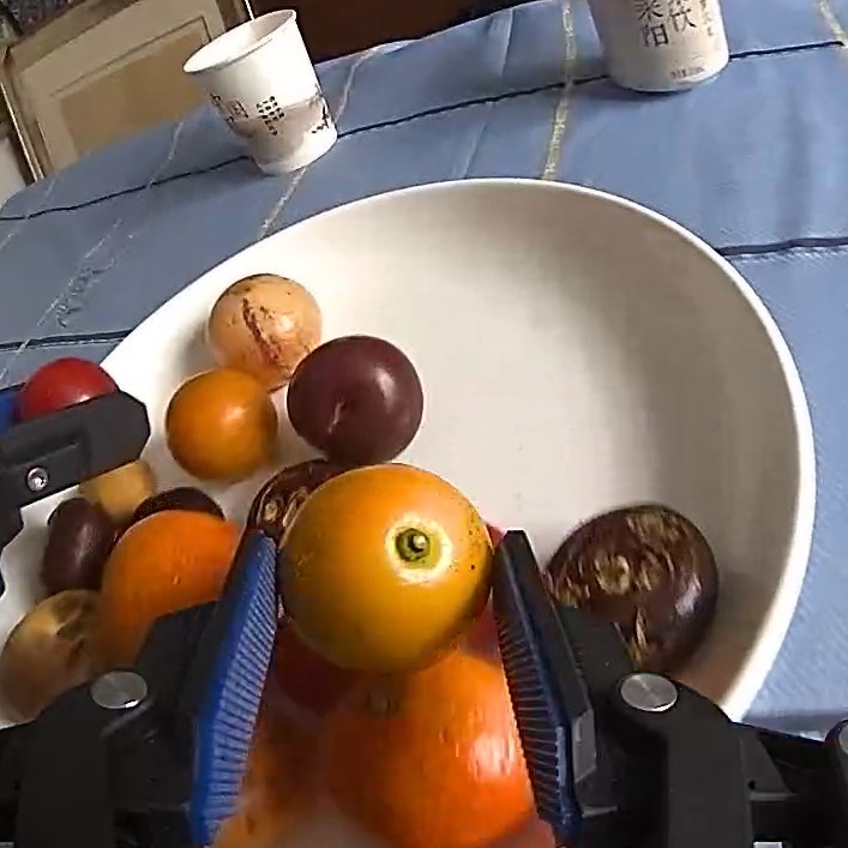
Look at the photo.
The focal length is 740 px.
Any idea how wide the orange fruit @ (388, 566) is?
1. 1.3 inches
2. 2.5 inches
1
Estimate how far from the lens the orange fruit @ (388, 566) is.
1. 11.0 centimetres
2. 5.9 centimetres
1
